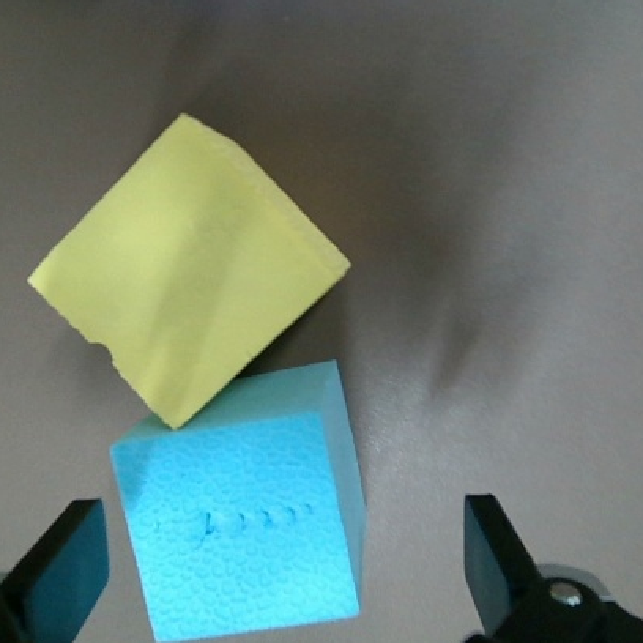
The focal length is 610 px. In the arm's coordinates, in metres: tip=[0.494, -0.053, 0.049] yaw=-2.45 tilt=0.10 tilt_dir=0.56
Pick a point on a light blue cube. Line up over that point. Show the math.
Light blue cube: pixel (243, 524)
Where the gripper would land: (286, 511)
Gap right in the picture ≈ -0.011 m
Gap up in the picture ≈ -0.002 m
Picture right, in the arm's axes = (cos(yaw), sin(yaw)) = (cos(-2.45), sin(-2.45)) = (-0.770, -0.638)
Picture up, in the arm's axes = (-sin(yaw), cos(yaw)) = (0.638, -0.770)
Move = gap right × picture right + gap up × picture up = -0.011 × (-0.770, -0.638) + (-0.002) × (0.638, -0.770) = (0.007, 0.009) m
Goal = tip + move = (0.494, -0.053) + (0.007, 0.009) = (0.501, -0.044) m
Length of the move = √(0.007² + 0.009²) = 0.011 m
Lined up already (within 0.02 m)? 0.011 < 0.02, so yes
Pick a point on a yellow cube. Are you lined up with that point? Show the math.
Yellow cube: pixel (189, 287)
Where the gripper would land: (286, 511)
Gap right in the picture ≈ -0.023 m
Gap up in the picture ≈ 0.061 m
Picture right, in the arm's axes = (cos(yaw), sin(yaw)) = (cos(-2.45), sin(-2.45)) = (-0.770, -0.638)
Picture up, in the arm's axes = (-sin(yaw), cos(yaw)) = (0.638, -0.770)
Move = gap right × picture right + gap up × picture up = -0.023 × (-0.770, -0.638) + 0.061 × (0.638, -0.770) = (0.057, -0.032) m
Goal = tip + move = (0.494, -0.053) + (0.057, -0.032) = (0.551, -0.085) m
Length of the move = √(0.057² + (-0.032)²) = 0.065 m
Lined up (within 0.02 m)? 0.065 ≥ 0.02, so no
